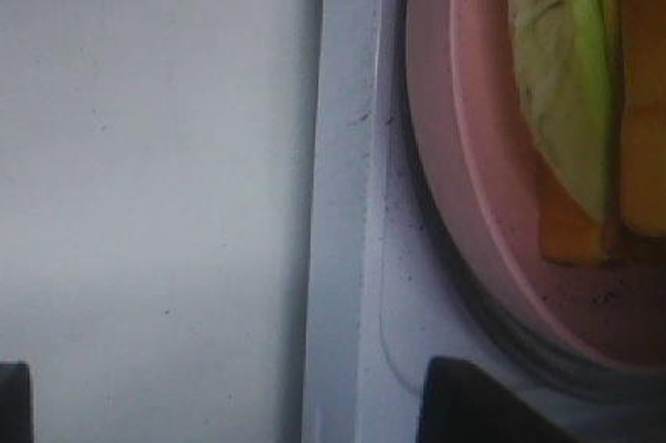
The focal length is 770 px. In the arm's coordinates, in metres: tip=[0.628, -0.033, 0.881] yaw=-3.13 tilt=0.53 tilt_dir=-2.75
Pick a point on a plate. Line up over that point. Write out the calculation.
Plate: at (459, 182)
Spot straight below the gripper: (7, 252)
Offset right in the image ≈ 0.106 m
Offset up in the image ≈ 0.024 m
Image right, in the arm's axes = (cos(yaw), sin(yaw)) = (cos(-3.13), sin(-3.13)) = (-1.000, -0.012)
Image up, in the arm's axes = (-sin(yaw), cos(yaw)) = (0.012, -1.000)
Move = offset right * image right + offset up * image up = 0.106 * (-1.000, -0.012) + 0.024 * (0.012, -1.000) = (-0.106, -0.025) m
New position = tip + move = (0.628, -0.033) + (-0.106, -0.025) = (0.522, -0.058) m
Length of the move = sqrt((-0.106)^2 + (-0.025)^2) = 0.109 m
Lined up already (within 0.02 m)? 0.109 >= 0.02, so no
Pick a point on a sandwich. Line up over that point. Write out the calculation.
Sandwich: at (598, 43)
Spot straight below the gripper: (7, 252)
Offset right in the image ≈ 0.171 m
Offset up in the image ≈ 0.064 m
Image right, in the arm's axes = (cos(yaw), sin(yaw)) = (cos(-3.13), sin(-3.13)) = (-1.000, -0.012)
Image up, in the arm's axes = (-sin(yaw), cos(yaw)) = (0.012, -1.000)
Move = offset right * image right + offset up * image up = 0.171 * (-1.000, -0.012) + 0.064 * (0.012, -1.000) = (-0.170, -0.066) m
New position = tip + move = (0.628, -0.033) + (-0.170, -0.066) = (0.458, -0.099) m
Length of the move = sqrt((-0.170)^2 + (-0.066)^2) = 0.182 m
Lined up already (within 0.02 m)? 0.182 >= 0.02, so no
